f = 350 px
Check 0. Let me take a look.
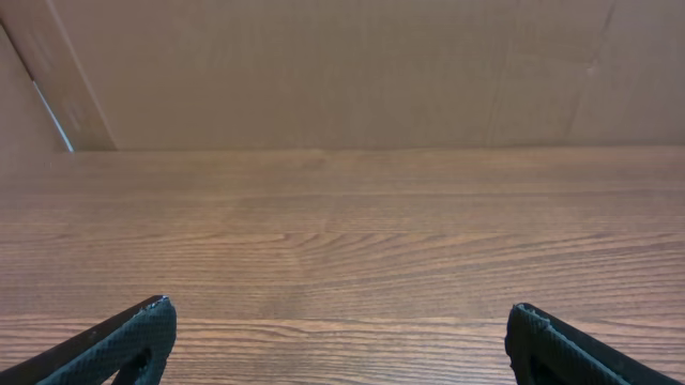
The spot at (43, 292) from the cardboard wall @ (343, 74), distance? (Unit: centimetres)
roughly 45.9 centimetres
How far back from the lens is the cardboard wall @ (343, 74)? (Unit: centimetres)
roughly 54.8 centimetres
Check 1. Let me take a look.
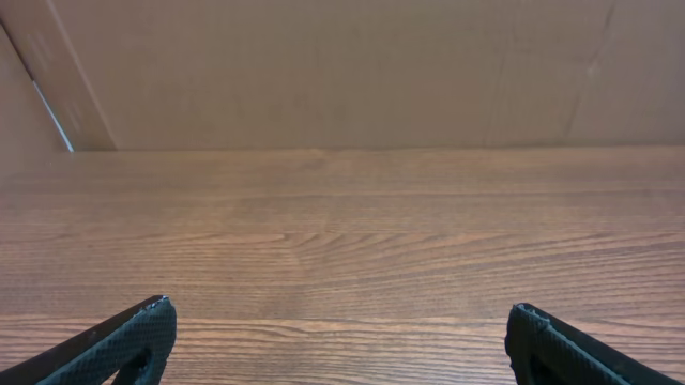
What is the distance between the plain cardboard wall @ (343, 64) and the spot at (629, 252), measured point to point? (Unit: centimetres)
roughly 43.9 centimetres
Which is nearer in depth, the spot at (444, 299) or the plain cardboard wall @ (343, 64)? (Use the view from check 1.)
the spot at (444, 299)
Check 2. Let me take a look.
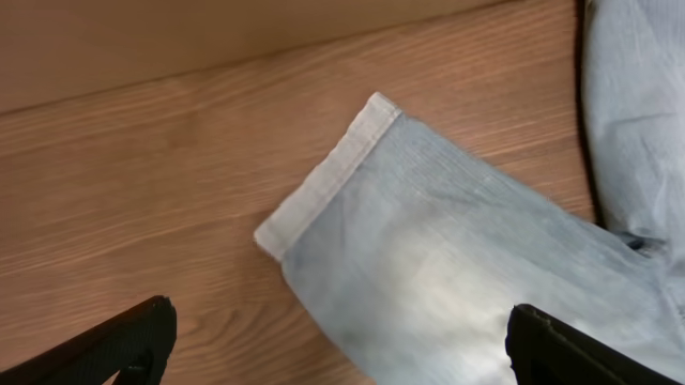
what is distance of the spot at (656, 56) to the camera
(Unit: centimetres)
roughly 35.7 centimetres
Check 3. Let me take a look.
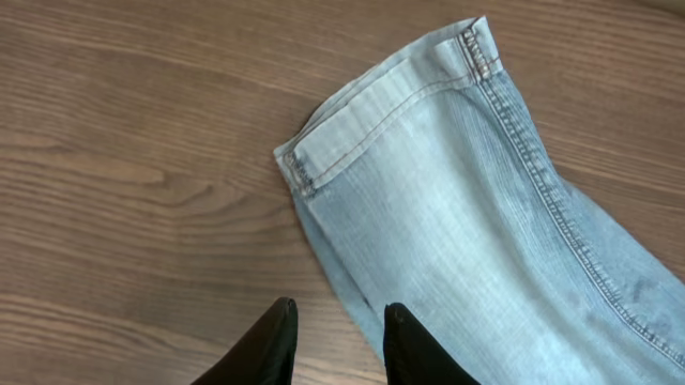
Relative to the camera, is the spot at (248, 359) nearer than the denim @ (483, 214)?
yes
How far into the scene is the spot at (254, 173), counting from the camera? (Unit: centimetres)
roughly 28.5 centimetres
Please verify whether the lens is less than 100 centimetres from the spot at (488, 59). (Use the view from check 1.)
yes
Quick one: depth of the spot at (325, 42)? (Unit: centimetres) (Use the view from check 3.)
roughly 29.0 centimetres
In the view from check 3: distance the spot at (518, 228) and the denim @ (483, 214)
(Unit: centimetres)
roughly 3.4 centimetres
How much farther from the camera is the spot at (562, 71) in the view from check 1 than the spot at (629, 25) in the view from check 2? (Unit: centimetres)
18.6 centimetres
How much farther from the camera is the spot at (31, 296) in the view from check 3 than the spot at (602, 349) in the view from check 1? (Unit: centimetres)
20.4 centimetres
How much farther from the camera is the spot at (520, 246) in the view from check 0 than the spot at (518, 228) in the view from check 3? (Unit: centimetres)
7.7 centimetres
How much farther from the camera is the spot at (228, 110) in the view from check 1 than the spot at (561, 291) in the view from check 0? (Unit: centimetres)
26.4 centimetres
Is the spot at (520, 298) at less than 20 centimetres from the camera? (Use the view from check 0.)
no
